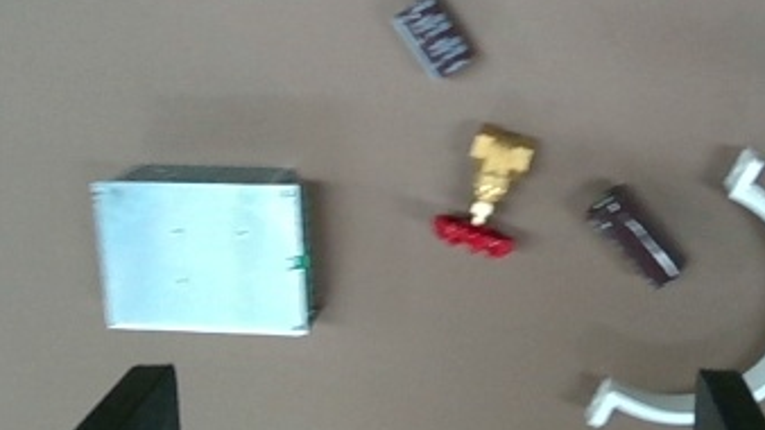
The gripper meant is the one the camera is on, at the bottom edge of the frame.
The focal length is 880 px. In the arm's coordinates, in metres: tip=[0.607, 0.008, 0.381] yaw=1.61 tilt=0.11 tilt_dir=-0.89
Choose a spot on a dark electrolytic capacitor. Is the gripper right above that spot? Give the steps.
Dark electrolytic capacitor: pixel (616, 213)
Going straight down, the gripper lands at: (531, 90)
Gap right in the image ≈ 0.050 m
Gap up in the image ≈ -0.072 m
Image right, in the arm's axes = (cos(yaw), sin(yaw)) = (cos(1.61), sin(1.61)) = (-0.039, 0.999)
Image up, in the arm's axes = (-sin(yaw), cos(yaw)) = (-0.999, -0.039)
Move = gap right × image right + gap up × image up = 0.050 × (-0.039, 0.999) + (-0.072) × (-0.999, -0.039) = (0.070, 0.053) m
Goal = tip + move = (0.607, 0.008) + (0.070, 0.053) = (0.677, 0.061) m
Distance to move = √(0.070² + 0.053²) = 0.088 m
Lined up (within 0.02 m)? 0.088 ≥ 0.02, so no
